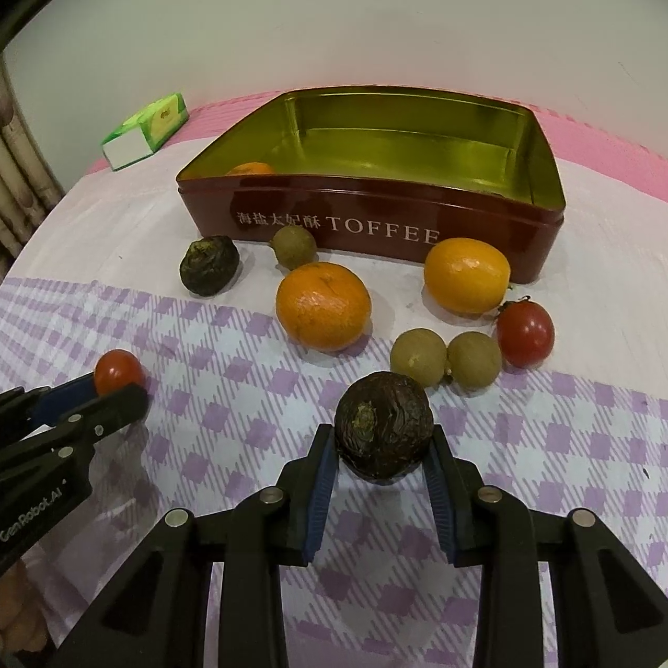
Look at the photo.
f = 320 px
Operator: Seen by the camera, which item is not farther left, the red tomato near <525, 333> or the dark wrinkled fruit near <382, 415>?
Robot: the red tomato
Operator: To swap the dark wrinkled fruit near <382, 415> and the red tomato near <525, 333>, which way should someone at the camera slide the dark wrinkled fruit near <382, 415>, right or left?
Robot: right
